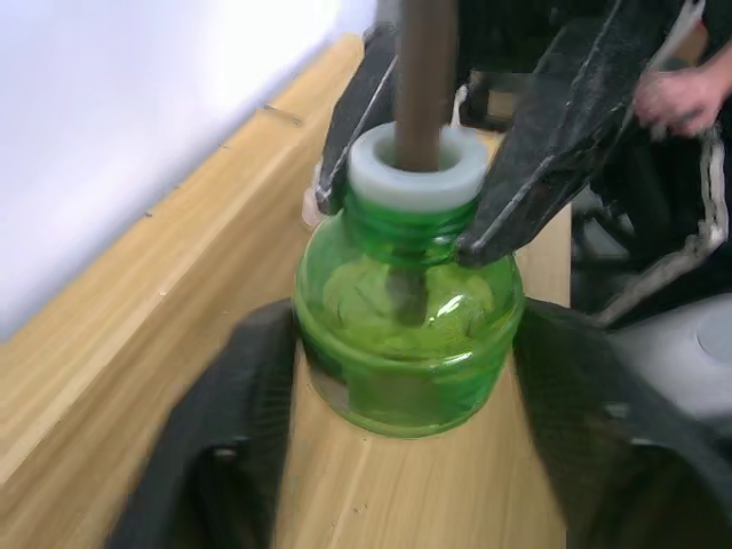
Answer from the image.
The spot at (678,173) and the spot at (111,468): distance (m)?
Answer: Approximately 0.966 metres.
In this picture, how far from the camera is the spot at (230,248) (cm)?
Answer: Estimated at 28.8 centimetres.
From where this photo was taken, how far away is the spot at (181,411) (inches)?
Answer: About 2.5 inches.
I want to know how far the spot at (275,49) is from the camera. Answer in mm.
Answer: That's 442 millimetres.
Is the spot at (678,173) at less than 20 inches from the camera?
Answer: No
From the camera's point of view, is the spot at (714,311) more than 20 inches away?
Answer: No
